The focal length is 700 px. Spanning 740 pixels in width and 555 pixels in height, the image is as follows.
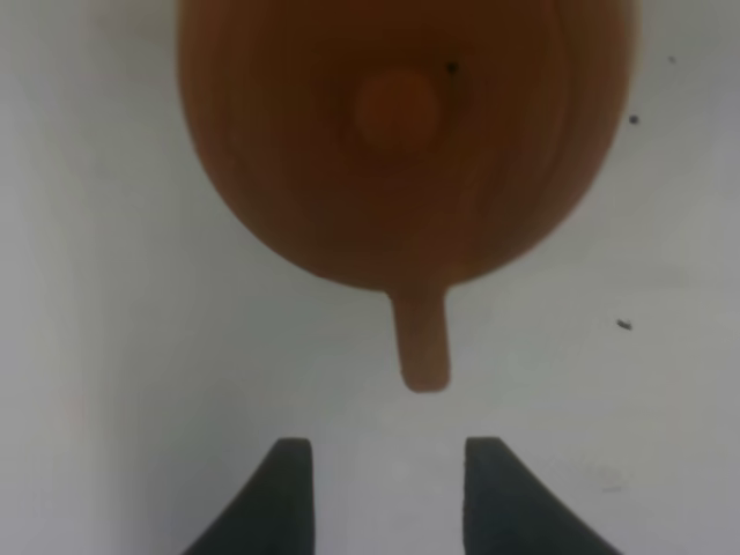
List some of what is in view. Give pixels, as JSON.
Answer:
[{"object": "teapot", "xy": [405, 139]}]

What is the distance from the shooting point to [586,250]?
0.637ft

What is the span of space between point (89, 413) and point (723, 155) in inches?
7.80

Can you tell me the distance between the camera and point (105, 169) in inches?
7.73

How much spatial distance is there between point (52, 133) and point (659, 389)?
7.33 inches

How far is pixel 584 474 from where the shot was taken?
0.720 ft

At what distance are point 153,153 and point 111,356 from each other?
66mm

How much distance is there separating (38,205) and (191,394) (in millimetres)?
71

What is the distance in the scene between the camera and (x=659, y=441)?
214mm

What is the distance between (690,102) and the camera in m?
0.178

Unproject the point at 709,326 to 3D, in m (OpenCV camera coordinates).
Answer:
(0.096, 0.015, 0.200)

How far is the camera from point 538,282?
0.651 feet

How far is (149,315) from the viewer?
0.211 m

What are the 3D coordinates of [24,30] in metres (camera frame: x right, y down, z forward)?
(-0.089, -0.063, 0.185)

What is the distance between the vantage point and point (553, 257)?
0.196m
